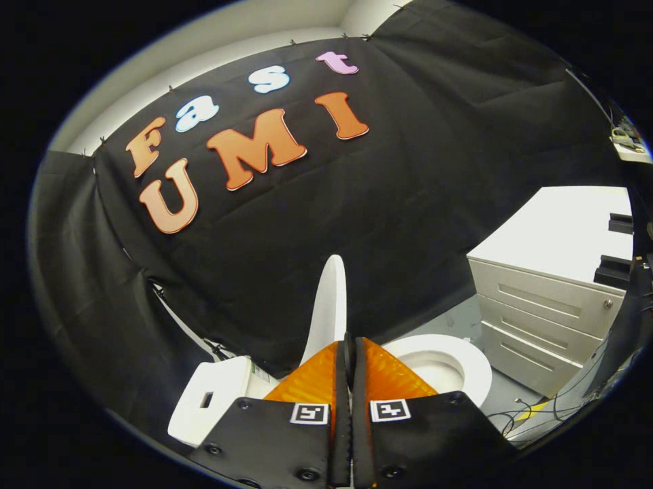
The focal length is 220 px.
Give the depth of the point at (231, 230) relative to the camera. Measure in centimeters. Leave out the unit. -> 95.0
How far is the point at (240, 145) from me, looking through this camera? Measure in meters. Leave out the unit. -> 0.861
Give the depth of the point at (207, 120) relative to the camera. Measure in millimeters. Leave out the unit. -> 816
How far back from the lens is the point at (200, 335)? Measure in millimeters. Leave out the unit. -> 1098
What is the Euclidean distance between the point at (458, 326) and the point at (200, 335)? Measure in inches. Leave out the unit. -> 59.8
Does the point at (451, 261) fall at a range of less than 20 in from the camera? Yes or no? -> no
